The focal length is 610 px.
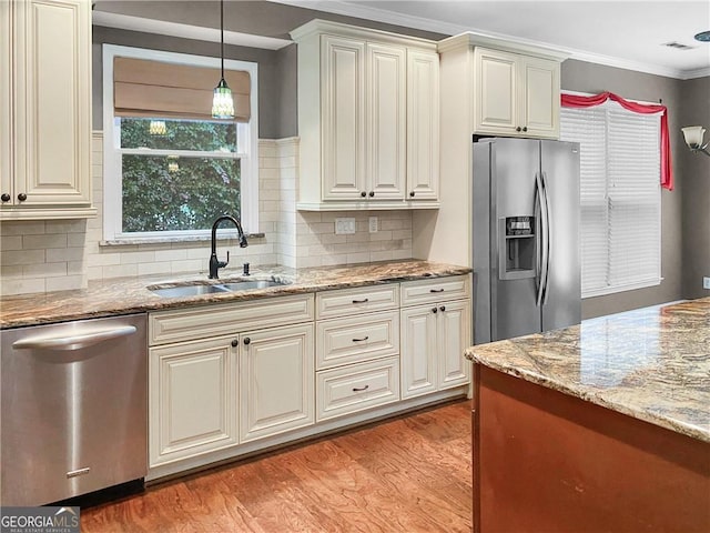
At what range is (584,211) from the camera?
5625mm

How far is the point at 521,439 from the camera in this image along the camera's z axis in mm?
1736

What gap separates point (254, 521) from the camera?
2.58 m

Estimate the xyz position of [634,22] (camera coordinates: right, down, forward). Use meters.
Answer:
(2.11, -1.84, 4.59)

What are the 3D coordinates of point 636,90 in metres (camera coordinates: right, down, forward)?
(2.76, -1.73, 5.96)

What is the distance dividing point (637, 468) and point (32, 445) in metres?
2.25

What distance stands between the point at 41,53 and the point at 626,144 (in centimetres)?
517

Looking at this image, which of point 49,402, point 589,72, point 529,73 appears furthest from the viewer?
point 589,72

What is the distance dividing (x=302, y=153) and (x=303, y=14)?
2.96ft

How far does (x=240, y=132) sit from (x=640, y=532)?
10.8ft

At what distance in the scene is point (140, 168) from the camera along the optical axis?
11.9 ft

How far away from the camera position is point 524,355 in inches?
71.5

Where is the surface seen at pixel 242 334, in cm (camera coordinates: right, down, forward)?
(-56, 34, 303)

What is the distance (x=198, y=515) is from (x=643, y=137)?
5.50 m

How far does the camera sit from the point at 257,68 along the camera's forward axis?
396 centimetres

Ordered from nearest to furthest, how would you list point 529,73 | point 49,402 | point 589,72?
point 49,402 < point 529,73 < point 589,72

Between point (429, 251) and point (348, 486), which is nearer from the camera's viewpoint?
point (348, 486)

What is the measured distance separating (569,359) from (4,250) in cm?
263

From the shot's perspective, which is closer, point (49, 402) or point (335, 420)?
point (49, 402)

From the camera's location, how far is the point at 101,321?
260cm

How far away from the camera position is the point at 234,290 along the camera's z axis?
3.44 metres

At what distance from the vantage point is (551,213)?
4.12 m

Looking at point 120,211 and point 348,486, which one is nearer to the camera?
point 348,486
